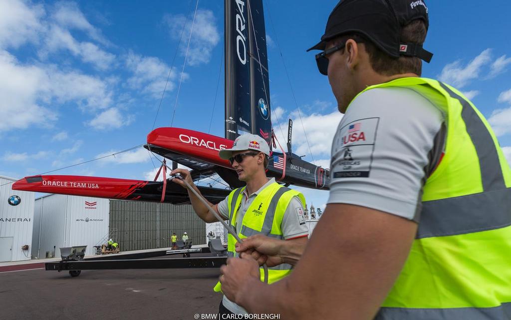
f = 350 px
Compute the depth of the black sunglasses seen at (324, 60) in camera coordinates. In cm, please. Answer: 99.0
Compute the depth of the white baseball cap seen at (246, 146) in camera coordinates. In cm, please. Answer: 187.6
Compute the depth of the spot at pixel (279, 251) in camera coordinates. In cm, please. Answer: 123.3
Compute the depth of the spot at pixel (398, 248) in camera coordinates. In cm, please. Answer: 60.5
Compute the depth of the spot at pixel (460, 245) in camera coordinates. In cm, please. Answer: 63.2
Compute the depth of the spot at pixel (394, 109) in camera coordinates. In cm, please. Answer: 62.7
